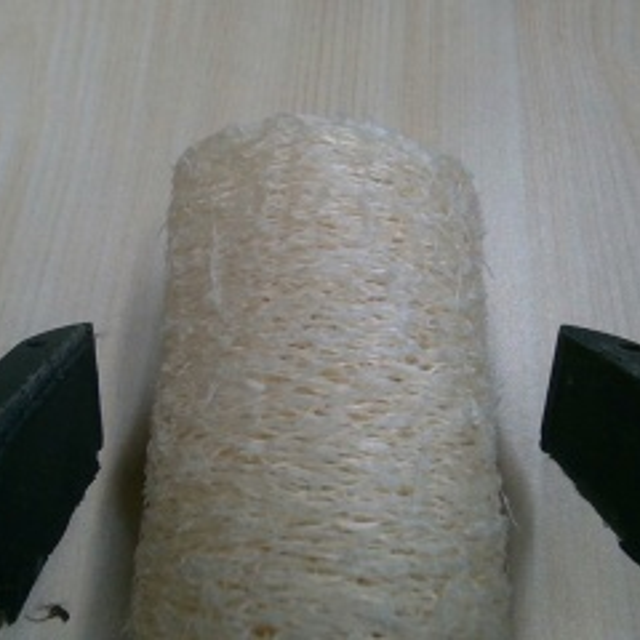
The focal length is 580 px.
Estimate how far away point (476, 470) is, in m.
0.07
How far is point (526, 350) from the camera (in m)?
0.12
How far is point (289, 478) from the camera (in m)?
0.06
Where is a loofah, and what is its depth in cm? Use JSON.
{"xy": [324, 529], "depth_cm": 6.1}
